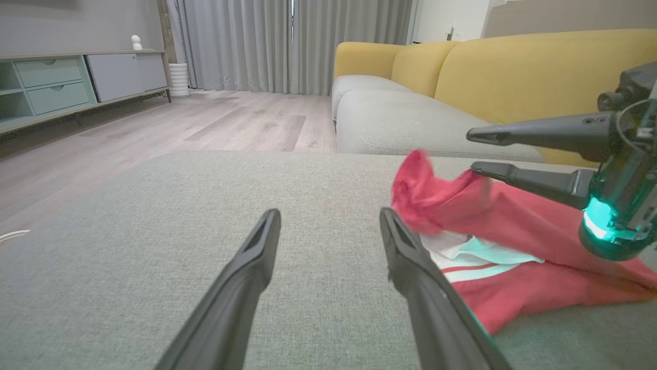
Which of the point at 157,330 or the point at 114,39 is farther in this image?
the point at 114,39

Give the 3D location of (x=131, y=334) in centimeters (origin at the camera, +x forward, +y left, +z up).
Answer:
(16.4, 13.4, -9.4)

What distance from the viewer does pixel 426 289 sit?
0.225ft

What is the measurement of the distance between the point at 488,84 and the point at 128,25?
3.13 metres

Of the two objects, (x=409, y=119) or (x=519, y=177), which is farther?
(x=409, y=119)

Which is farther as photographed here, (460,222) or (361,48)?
(361,48)

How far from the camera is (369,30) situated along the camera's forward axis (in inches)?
124.76

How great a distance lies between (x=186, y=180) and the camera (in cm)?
34.8

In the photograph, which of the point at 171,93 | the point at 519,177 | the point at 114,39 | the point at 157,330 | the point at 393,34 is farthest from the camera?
the point at 393,34

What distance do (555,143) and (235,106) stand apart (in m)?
2.82

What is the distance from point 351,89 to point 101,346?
1.67 m

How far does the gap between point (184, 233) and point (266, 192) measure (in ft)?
0.34

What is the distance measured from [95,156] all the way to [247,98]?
6.421ft

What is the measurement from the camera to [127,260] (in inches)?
8.51

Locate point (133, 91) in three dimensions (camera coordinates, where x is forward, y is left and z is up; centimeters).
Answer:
(205.1, 164.9, 88.4)

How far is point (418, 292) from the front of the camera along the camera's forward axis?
0.236 ft

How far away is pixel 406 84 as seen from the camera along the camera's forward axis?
206.9 cm

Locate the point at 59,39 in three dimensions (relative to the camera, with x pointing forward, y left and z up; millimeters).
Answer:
(1681, 1963, 1138)

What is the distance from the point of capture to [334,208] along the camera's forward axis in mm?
289

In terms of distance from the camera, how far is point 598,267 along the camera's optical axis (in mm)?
200

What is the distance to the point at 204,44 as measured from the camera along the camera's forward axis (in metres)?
3.28

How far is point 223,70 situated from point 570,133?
4.04m

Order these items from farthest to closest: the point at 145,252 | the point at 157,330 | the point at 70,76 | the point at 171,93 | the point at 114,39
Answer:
the point at 171,93, the point at 114,39, the point at 70,76, the point at 145,252, the point at 157,330
